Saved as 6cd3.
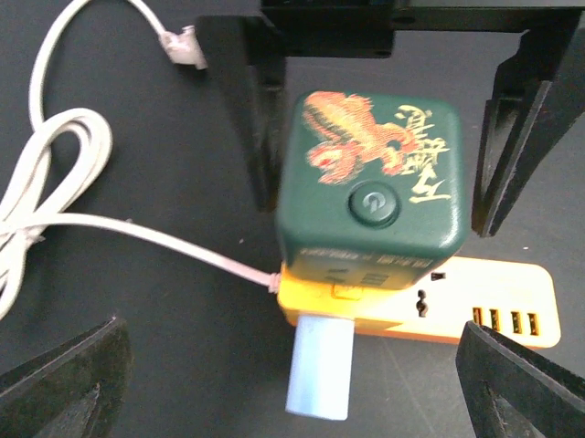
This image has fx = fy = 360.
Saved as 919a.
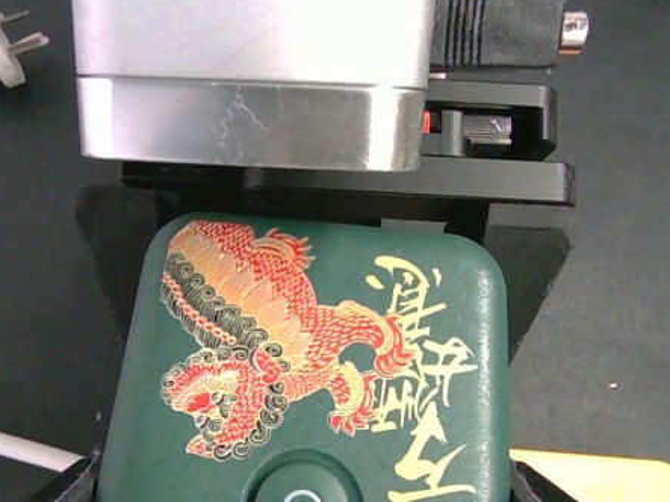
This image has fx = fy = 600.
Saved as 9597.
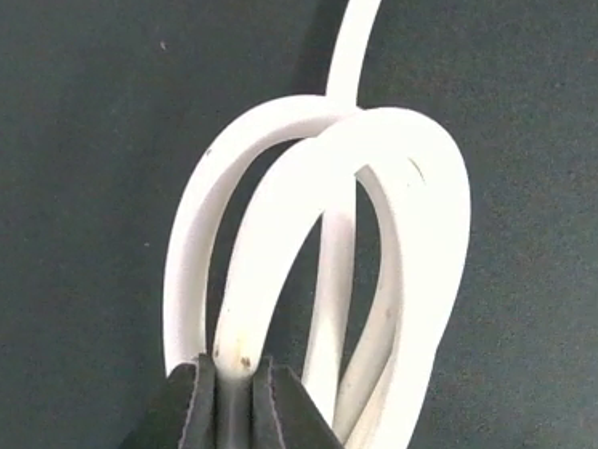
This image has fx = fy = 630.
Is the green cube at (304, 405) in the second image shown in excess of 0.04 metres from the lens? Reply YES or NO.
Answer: YES
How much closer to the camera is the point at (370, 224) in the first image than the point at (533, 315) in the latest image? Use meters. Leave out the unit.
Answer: 0.051
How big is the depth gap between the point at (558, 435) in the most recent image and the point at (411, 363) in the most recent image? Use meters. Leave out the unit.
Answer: 0.047
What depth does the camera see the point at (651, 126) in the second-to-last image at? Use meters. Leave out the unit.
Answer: 0.292
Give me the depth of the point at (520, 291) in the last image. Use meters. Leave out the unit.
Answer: 0.155
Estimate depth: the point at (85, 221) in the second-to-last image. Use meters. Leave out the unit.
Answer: 0.124
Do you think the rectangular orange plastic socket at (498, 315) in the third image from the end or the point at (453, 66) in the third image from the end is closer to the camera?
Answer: rectangular orange plastic socket at (498, 315) in the third image from the end
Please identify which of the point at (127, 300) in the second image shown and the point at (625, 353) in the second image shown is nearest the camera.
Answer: point at (127, 300) in the second image shown
